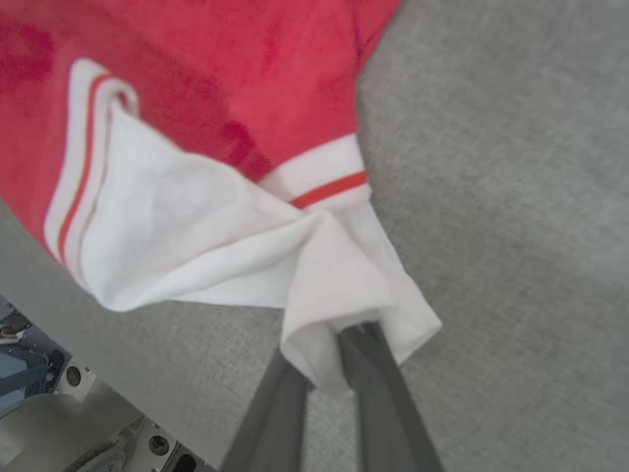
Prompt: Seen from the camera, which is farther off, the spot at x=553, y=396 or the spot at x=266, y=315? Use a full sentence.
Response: As for the spot at x=553, y=396 and the spot at x=266, y=315, the farther away is the spot at x=266, y=315.

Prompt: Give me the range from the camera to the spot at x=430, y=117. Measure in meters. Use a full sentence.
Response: The scene depth at the spot at x=430, y=117 is 0.095 metres.

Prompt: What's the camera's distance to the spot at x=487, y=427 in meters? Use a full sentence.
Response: The spot at x=487, y=427 appears at a camera distance of 0.104 metres.

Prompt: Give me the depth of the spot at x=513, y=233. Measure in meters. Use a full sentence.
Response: The spot at x=513, y=233 appears at a camera distance of 0.094 metres.

